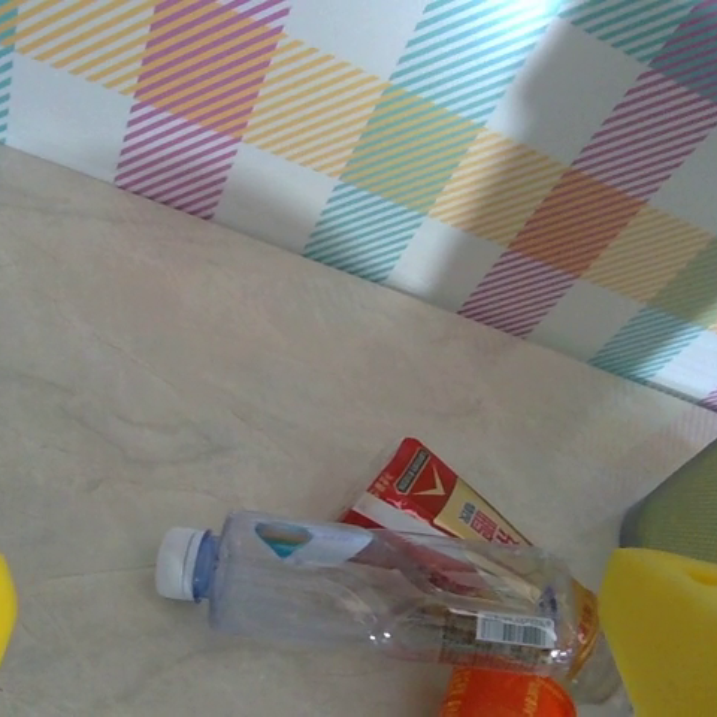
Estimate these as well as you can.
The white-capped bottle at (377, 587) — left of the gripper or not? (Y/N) N
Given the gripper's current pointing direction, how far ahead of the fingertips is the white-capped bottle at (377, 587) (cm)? 11 cm
